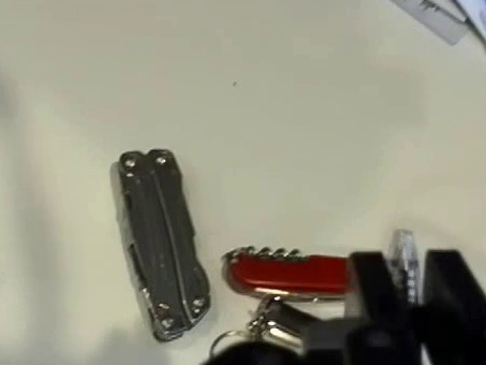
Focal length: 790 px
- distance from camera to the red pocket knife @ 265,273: 0.39 m
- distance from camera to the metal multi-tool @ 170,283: 0.38 m
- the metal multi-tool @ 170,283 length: 0.10 m
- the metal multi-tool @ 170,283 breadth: 0.03 m
